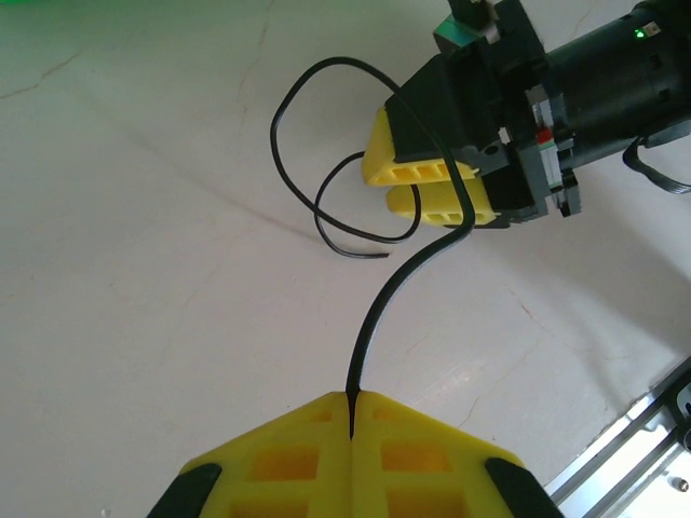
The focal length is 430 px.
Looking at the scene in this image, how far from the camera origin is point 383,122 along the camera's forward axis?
0.677ft

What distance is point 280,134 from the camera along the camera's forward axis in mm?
296

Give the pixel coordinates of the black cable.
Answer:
[373,313]

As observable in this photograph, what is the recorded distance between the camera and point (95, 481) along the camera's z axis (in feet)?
0.789

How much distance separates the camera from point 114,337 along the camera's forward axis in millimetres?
253

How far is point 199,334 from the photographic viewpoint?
26.5 cm

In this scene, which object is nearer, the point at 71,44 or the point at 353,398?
the point at 353,398

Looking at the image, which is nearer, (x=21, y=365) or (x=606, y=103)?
(x=606, y=103)

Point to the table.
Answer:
(130, 324)

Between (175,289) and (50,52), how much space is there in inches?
6.61

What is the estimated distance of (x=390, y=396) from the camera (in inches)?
11.54

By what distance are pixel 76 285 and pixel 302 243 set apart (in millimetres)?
140

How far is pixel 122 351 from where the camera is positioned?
9.95 inches

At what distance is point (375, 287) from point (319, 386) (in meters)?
0.078

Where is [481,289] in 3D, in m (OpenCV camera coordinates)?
(0.103, 0.024, 0.323)

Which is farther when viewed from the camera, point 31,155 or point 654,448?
point 654,448

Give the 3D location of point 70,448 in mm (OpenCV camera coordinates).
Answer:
(-157, 108, 239)

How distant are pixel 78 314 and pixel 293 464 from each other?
0.758 feet

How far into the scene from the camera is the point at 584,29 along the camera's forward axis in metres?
0.386
